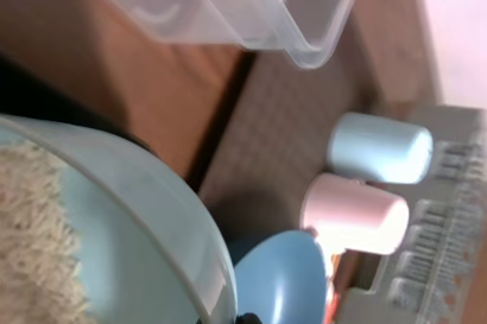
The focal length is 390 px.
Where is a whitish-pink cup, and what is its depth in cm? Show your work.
Location: (356, 216)
Endpoints: (303, 207), (405, 231)
Size in the image = √((405 − 303)² + (231 − 207)²) = 105 px
Physical size ≈ 10.2 cm
Depth = focal length × physical size / size in the image = 390 × 10.2 / 105 = 37.9 cm
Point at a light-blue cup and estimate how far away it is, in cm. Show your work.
Location: (380, 146)
Endpoints: (330, 141), (430, 158)
Size in the image = √((430 − 330)² + (158 − 141)²) = 101 px
Physical size ≈ 10.2 cm
Depth = focal length × physical size / size in the image = 390 × 10.2 / 101 = 39.4 cm
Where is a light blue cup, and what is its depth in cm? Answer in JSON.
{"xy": [282, 284], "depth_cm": 35.7}
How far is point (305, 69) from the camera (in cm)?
34.1
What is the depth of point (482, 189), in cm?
79.3
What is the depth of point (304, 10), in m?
0.181
